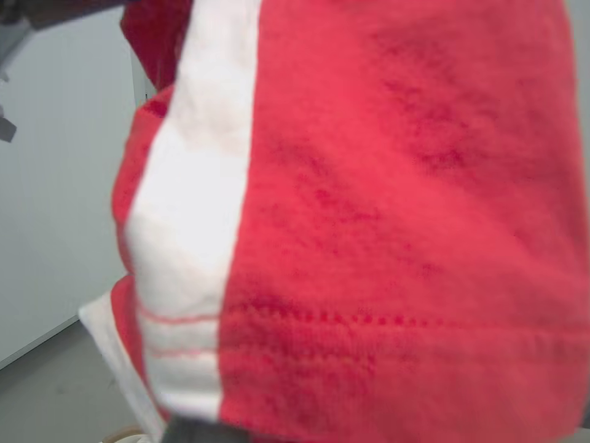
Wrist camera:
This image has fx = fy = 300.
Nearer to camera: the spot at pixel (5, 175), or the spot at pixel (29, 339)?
spot at pixel (5, 175)

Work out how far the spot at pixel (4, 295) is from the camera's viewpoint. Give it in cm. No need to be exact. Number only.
46

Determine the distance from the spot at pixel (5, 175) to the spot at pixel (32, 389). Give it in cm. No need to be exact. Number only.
42

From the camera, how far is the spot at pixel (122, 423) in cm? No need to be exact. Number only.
51

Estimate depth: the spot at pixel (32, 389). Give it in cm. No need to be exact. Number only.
52

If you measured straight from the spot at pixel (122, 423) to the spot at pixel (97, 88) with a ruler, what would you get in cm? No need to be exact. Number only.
61

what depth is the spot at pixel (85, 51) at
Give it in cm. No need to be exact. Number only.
46

